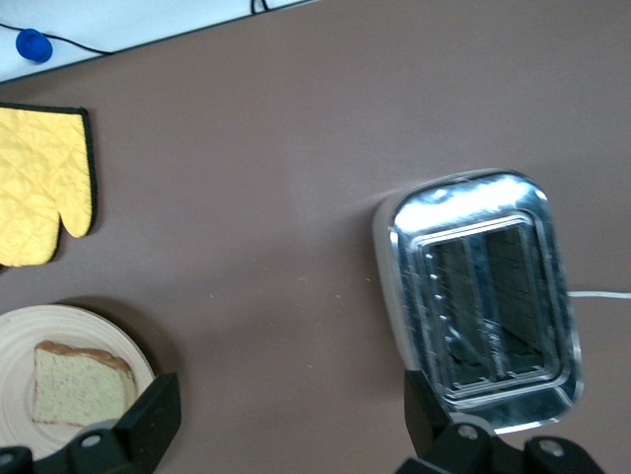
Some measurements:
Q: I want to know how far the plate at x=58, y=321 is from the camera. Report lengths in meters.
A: 0.531 meters.
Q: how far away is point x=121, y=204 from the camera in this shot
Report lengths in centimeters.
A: 54.7 centimeters.
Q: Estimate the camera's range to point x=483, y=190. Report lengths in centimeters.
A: 34.6 centimeters.
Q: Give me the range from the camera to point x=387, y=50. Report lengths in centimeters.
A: 51.5 centimeters.
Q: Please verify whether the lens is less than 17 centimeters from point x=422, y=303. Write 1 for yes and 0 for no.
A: 0
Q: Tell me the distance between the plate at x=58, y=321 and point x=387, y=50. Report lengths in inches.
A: 23.2 inches.
